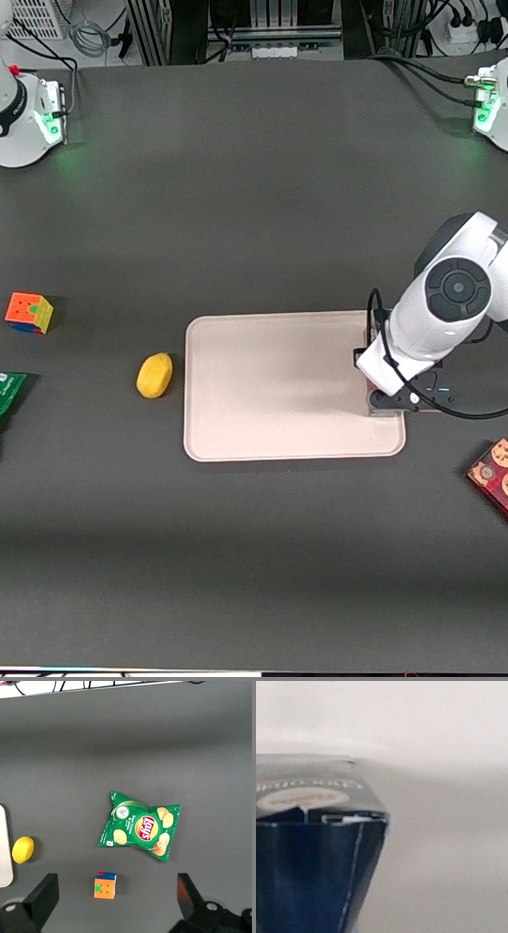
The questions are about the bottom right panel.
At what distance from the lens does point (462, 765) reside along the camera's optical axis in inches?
9.39

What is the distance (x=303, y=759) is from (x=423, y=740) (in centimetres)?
6.0

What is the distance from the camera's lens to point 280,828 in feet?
0.357

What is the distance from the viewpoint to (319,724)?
0.223m

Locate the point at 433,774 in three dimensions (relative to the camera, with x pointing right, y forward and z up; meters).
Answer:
(0.024, 0.237, 0.016)

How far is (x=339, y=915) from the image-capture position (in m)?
0.110

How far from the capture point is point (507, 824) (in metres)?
0.249

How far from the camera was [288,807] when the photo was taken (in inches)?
4.69

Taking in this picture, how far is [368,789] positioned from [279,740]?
0.090 metres

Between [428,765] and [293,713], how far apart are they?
68 millimetres

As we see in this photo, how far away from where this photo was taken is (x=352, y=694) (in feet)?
0.730

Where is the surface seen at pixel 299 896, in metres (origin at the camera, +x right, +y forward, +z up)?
(-0.018, 0.108, -0.020)

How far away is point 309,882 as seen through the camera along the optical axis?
10.9cm

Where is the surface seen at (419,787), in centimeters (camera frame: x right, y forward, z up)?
(1.7, 23.8, 1.0)

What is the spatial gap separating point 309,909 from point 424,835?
5.54 inches

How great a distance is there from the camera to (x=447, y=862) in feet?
0.819
